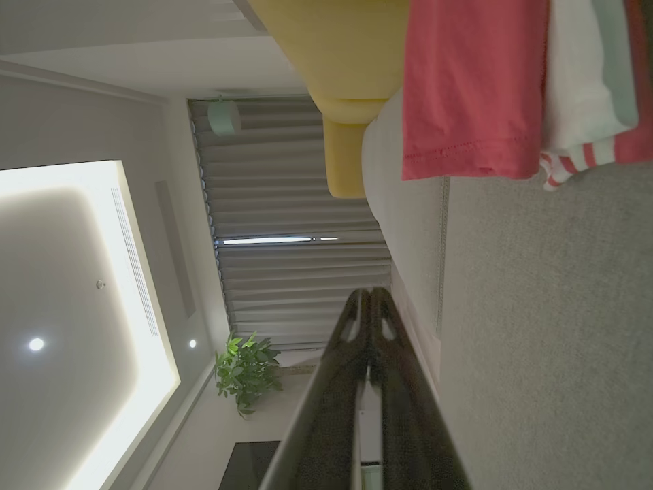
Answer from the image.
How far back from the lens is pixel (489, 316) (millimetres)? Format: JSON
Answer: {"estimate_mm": 242}
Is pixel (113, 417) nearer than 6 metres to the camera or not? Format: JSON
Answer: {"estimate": true}
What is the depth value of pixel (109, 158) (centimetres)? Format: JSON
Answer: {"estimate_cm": 283.2}
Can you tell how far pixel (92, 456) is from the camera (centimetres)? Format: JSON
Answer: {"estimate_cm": 240.1}
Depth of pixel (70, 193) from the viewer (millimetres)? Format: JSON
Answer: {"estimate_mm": 2459}
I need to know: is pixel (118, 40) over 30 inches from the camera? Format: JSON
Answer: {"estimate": true}
